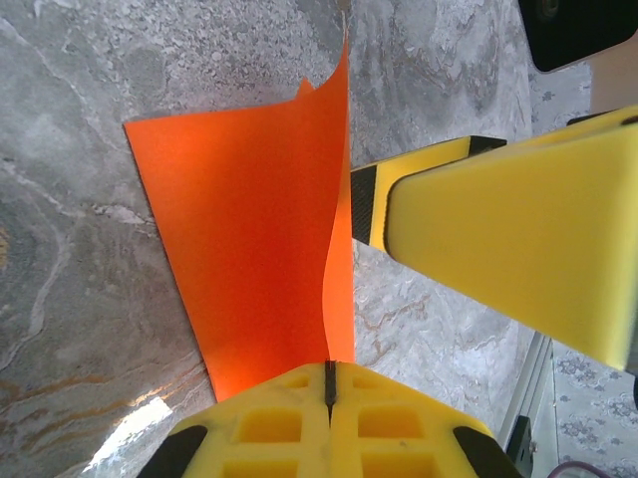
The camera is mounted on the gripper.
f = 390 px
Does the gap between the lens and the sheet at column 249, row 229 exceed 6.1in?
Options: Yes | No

No

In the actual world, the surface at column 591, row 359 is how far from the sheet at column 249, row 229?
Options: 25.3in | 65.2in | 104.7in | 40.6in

25.3in

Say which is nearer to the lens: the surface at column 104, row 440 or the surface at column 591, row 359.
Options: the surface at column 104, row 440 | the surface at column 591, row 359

the surface at column 104, row 440

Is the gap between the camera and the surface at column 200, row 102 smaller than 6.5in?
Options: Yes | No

Yes

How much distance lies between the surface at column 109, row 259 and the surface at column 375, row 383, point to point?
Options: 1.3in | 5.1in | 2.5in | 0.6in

2.5in

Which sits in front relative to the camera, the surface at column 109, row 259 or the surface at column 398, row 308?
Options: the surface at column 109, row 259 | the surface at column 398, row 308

the surface at column 109, row 259

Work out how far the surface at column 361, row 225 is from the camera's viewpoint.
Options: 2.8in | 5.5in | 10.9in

5.5in

